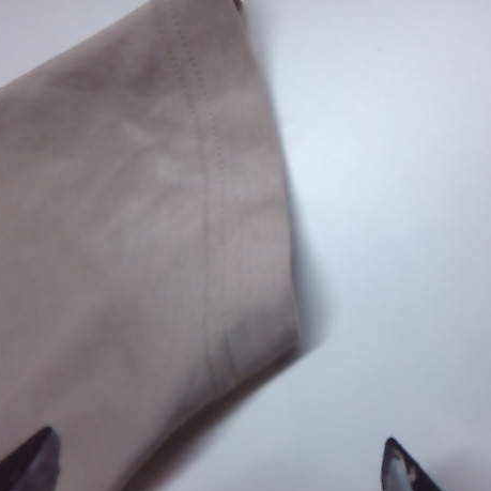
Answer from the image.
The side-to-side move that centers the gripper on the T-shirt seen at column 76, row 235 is 0.06 metres left.
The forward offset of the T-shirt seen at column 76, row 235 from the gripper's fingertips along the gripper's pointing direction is 0.09 metres.
